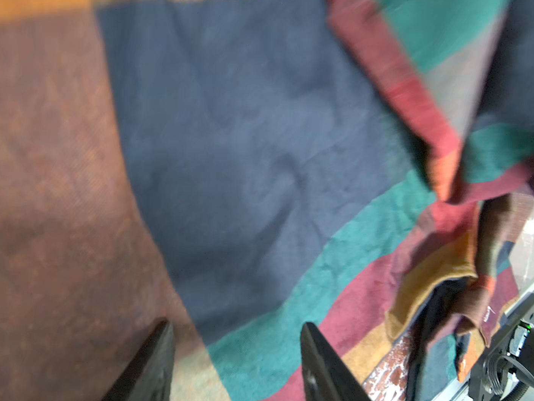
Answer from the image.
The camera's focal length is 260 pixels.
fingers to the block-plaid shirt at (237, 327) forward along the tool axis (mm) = 14
